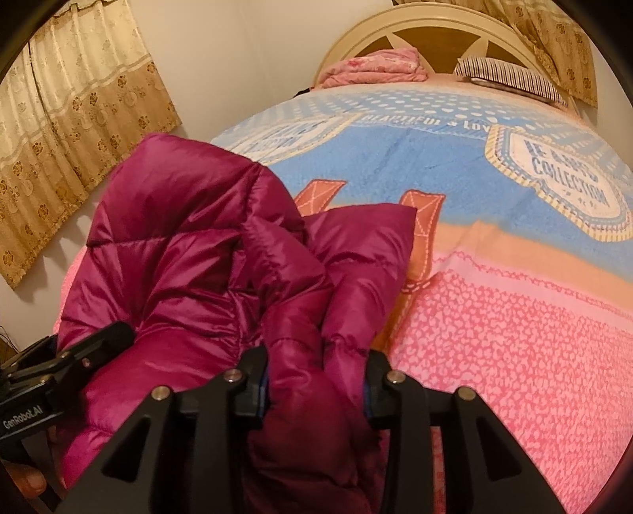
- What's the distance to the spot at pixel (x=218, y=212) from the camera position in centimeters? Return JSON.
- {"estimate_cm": 10.3}
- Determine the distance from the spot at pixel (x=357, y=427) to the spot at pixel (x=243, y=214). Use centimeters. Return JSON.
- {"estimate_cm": 9.8}
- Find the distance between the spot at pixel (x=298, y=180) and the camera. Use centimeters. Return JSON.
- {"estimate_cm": 29.9}
